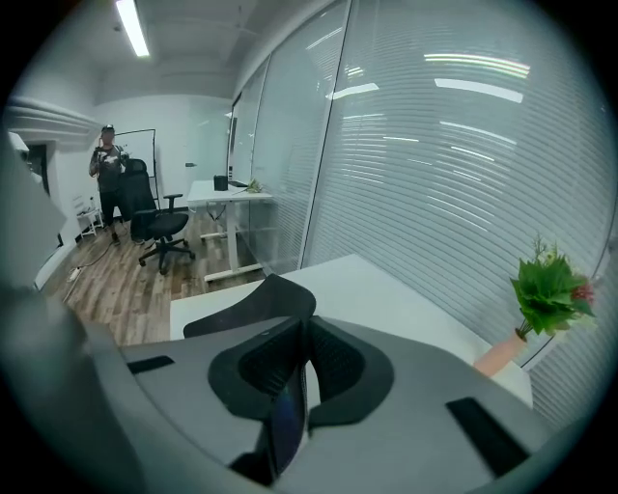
What is the depth value of pixel (184, 204), in metres?
2.746 m

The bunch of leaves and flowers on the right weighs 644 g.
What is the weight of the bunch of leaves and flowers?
644 g

Who's farther from the camera here, pixel (283, 146) or the desk seen at (377, 295)?
Pixel (283, 146)

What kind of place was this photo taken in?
It looks like an office room with a wood-look floor.

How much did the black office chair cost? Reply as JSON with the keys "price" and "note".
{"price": null, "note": "The photo doesn't show what the chair cost."}

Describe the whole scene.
A wide, round-edged view shows a bright room with white tables, a black swivel chair and a long glass partition with blinds. Someone in dark clothes and a cap stands at the far left, and a bunch of green leaves with some pink flowers is on the right. Grey and black gripper parts fill the bottom of the view.

